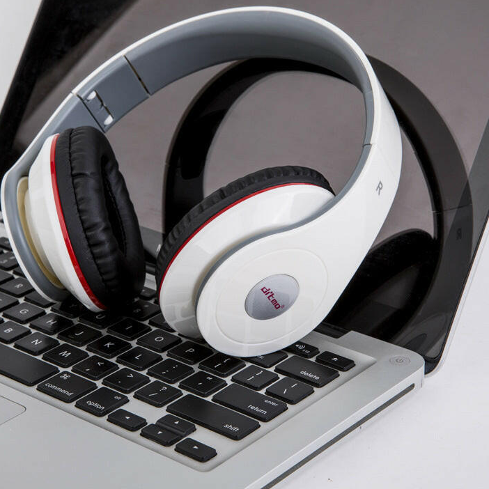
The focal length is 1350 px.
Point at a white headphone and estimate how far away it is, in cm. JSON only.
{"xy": [227, 235], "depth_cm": 58.7}
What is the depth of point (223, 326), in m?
0.602
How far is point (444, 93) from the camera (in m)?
0.699
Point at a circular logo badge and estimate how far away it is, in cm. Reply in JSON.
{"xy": [272, 297], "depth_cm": 59.7}
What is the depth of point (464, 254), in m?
0.663
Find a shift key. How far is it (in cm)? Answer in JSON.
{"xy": [213, 416], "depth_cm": 58.4}
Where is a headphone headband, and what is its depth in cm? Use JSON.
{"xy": [202, 54], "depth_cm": 70.1}
